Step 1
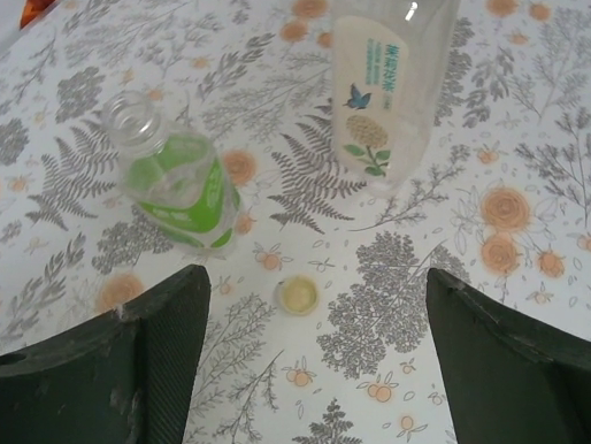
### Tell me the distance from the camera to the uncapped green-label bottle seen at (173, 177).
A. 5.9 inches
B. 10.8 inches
B.

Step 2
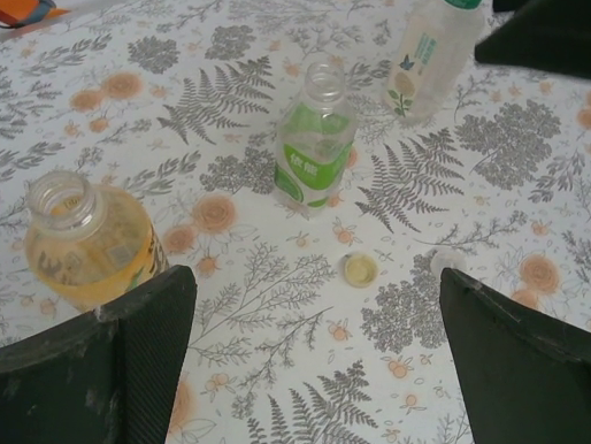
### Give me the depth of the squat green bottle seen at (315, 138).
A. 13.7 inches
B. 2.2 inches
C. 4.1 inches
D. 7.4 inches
A.

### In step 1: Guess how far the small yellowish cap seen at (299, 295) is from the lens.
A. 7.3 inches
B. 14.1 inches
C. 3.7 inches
B.

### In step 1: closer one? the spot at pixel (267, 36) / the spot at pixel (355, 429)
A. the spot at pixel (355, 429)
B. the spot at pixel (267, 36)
A.

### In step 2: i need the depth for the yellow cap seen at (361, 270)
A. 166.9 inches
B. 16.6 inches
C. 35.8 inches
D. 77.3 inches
B.

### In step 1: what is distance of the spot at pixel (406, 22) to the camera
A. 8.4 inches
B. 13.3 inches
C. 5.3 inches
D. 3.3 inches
A.

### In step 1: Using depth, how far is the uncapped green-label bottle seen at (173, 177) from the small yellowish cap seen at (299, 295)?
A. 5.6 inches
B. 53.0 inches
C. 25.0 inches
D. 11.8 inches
A.

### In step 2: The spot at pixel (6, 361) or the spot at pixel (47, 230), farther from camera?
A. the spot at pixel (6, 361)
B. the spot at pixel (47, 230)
B.

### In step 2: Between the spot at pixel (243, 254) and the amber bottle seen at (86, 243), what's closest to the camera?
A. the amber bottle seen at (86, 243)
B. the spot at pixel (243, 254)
A.

